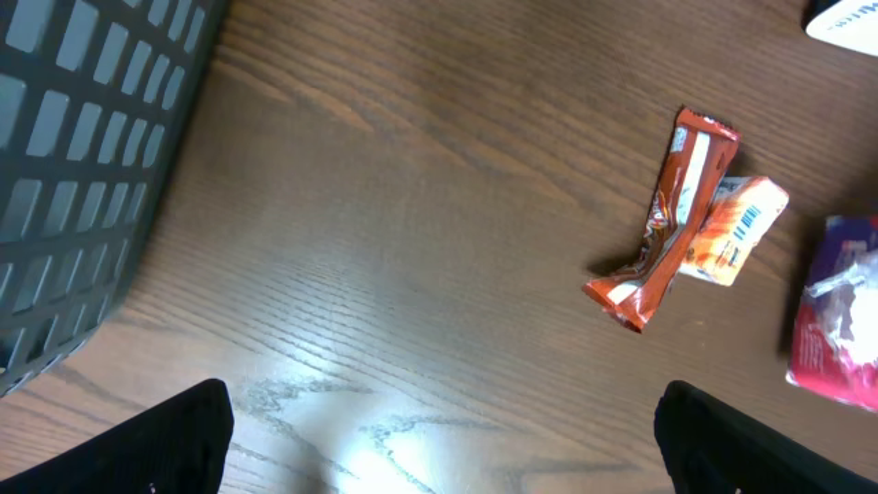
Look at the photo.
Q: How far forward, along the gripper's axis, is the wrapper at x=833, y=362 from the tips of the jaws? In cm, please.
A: 17.2 cm
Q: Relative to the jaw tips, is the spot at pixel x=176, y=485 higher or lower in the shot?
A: lower
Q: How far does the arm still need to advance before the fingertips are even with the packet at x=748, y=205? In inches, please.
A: 8.2 in
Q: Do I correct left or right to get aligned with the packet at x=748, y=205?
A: right
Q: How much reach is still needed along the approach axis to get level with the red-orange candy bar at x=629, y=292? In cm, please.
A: 19.6 cm
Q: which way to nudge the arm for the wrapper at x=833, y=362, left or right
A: right
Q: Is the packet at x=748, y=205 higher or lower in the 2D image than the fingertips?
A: higher
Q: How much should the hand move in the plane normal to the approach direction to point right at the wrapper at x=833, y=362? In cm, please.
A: 27.5 cm to the right, 13.6 cm down
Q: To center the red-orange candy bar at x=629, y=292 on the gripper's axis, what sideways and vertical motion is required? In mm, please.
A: 132 mm to the right, 93 mm down
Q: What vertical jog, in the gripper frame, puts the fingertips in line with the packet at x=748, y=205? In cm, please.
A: 3.2 cm down
